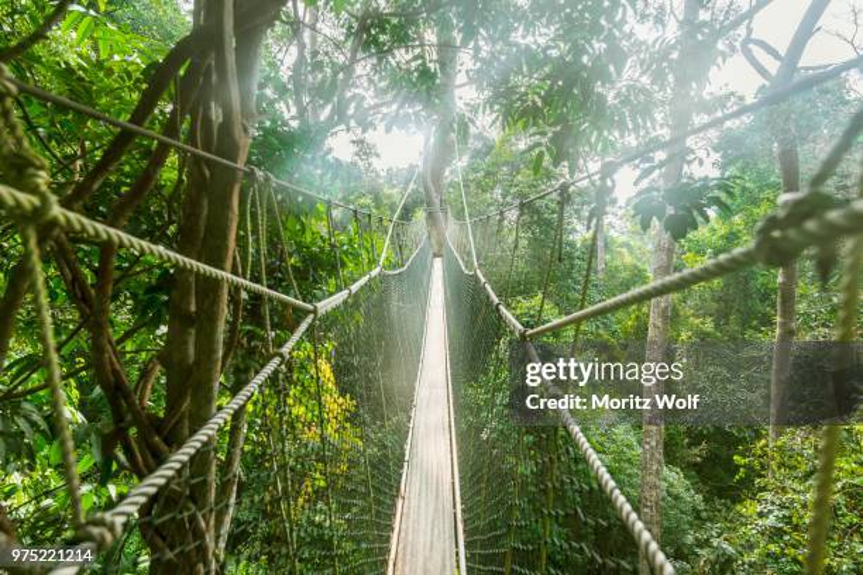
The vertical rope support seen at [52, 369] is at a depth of 110 cm.
